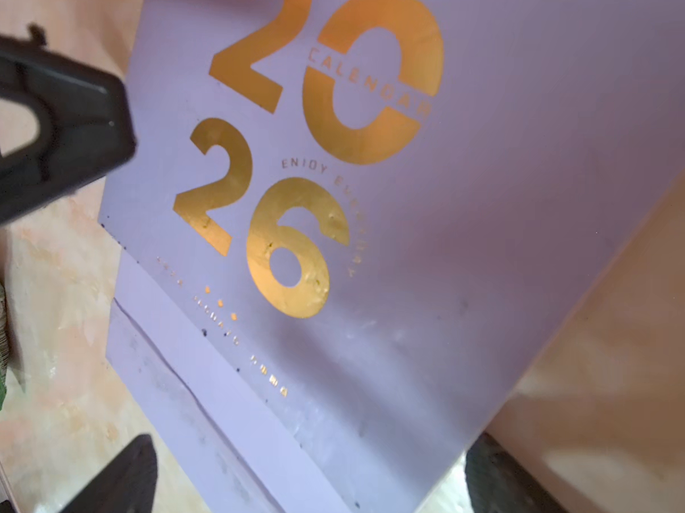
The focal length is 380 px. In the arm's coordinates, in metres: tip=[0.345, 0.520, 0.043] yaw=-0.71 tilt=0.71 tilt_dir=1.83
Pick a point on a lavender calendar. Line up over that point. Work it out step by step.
Lavender calendar: pixel (439, 242)
Spot straight below the gripper: (357, 414)
Offset right in the image ≈ 0.024 m
Offset up in the image ≈ 0.051 m
Image right, in the arm's axes = (cos(yaw), sin(yaw)) = (cos(-0.71), sin(-0.71)) = (0.758, -0.652)
Image up, in the arm's axes = (-sin(yaw), cos(yaw)) = (0.652, 0.758)
Move = offset right × image right + offset up × image up = 0.024 × (0.758, -0.652) + 0.051 × (0.652, 0.758) = (0.051, 0.023) m
Target = tip + move = (0.345, 0.520) + (0.051, 0.023) = (0.396, 0.543) m
Distance to move = √(0.051² + 0.023²) = 0.056 m
Lined up before moving (within 0.02 m)? 0.056 ≥ 0.02, so no
